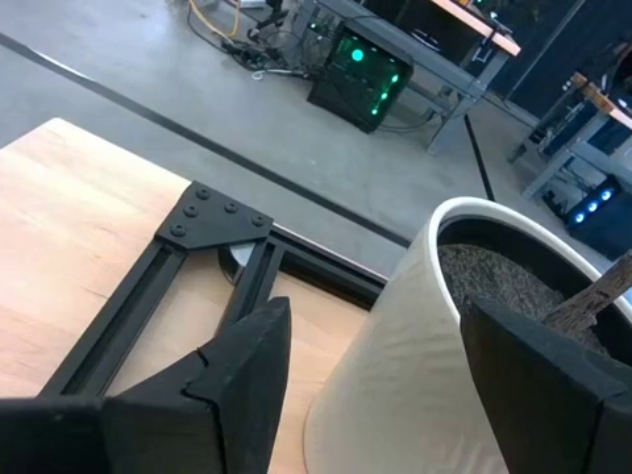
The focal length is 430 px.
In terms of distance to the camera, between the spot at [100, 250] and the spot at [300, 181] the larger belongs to the spot at [300, 181].
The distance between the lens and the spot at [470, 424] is 4.8 in.
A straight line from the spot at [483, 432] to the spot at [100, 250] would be 8.6 in long.
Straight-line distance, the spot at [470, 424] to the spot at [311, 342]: 6.3 in.
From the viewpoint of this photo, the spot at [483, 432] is 4.7 in away.
